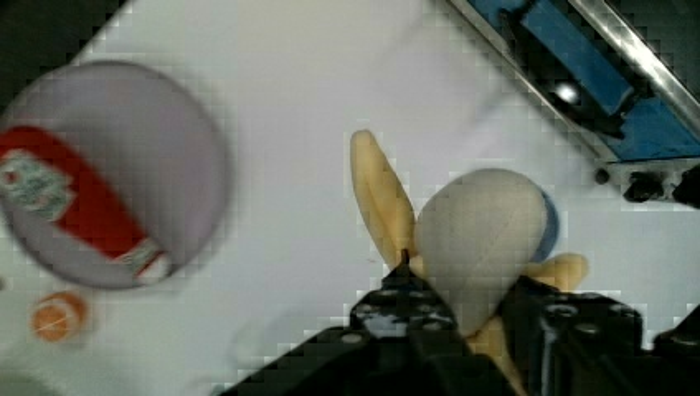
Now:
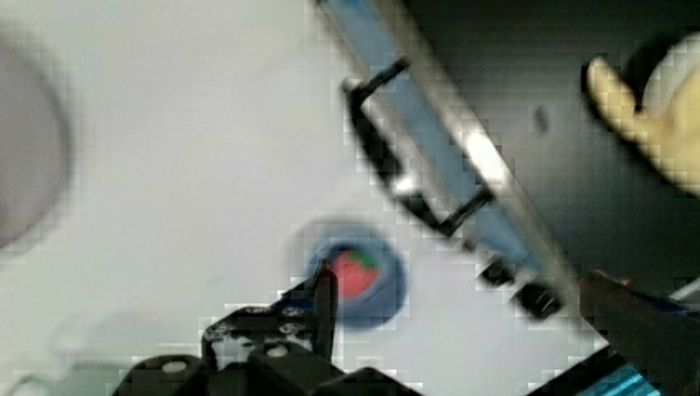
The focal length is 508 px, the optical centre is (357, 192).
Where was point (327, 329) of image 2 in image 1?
on the gripper
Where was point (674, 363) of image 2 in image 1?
on the gripper
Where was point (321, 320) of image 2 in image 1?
on the gripper
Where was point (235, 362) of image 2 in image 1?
on the gripper
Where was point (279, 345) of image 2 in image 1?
on the gripper
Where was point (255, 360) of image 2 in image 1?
on the gripper
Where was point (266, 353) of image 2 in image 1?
on the gripper
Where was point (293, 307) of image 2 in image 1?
on the gripper
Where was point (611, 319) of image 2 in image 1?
on the gripper
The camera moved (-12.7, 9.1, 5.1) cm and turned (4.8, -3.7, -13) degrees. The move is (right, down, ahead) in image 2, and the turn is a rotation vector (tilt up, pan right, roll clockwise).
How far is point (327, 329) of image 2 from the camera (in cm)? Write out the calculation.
In image 1: it moves with the camera, so can't triangulate
Estimated depth ≈ 11.9 cm
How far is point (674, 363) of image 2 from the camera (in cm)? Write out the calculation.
In image 1: it moves with the camera, so can't triangulate
Estimated depth ≈ 12.1 cm
